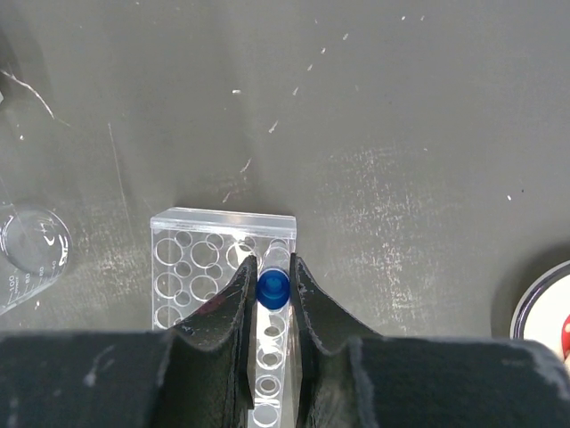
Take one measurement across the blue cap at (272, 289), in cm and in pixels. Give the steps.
Actual span ≈ 1.5 cm
Opposite edges: (272, 268), (272, 309)
Span in the image = 309 - 268 = 41 px
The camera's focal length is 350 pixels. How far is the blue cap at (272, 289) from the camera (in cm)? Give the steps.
Depth = focal length · actual span / span in the image = 350 · 1.5 / 41 = 12.8 cm
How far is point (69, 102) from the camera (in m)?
0.20
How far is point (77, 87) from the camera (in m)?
0.20
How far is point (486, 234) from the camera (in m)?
0.21
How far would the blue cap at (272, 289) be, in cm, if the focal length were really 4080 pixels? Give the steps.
Depth = focal length · actual span / span in the image = 4080 · 1.5 / 41 = 149.3 cm
